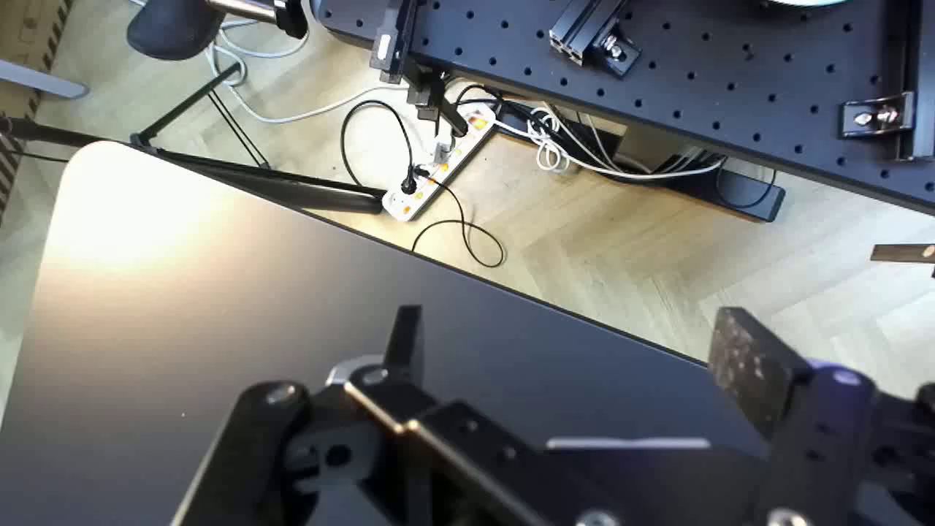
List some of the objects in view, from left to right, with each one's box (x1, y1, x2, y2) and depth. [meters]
1. black tripod: [0, 64, 386, 214]; 1.142 m
2. cardboard box: [0, 0, 73, 221]; 1.554 m
3. white object: [0, 60, 88, 99]; 1.464 m
4. black metal bracket: [370, 0, 468, 137]; 0.455 m
5. white power strip: [382, 103, 495, 221]; 1.194 m
6. white cable: [495, 107, 725, 180]; 1.206 m
7. black metal bracket: [549, 0, 641, 77]; 0.419 m

